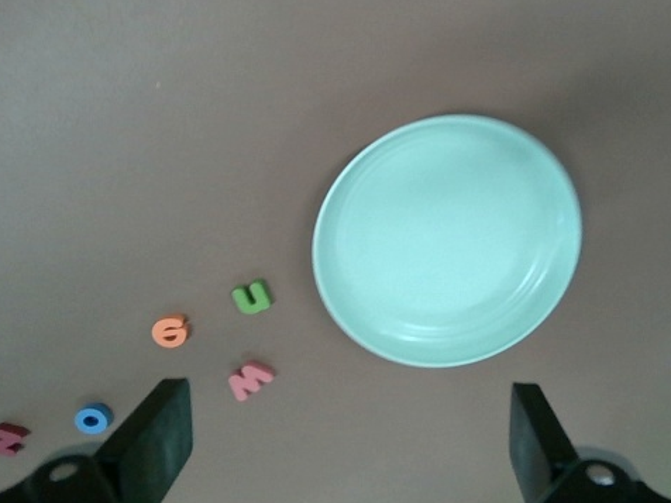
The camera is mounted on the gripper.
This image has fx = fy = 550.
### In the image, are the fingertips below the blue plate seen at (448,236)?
Yes.

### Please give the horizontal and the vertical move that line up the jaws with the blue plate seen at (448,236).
It needs 5.7 cm right and 0.0 cm up.

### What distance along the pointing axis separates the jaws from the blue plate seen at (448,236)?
Close to 25.4 cm.

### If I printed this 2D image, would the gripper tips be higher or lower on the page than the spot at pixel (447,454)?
The gripper tips are higher in the 2D image.

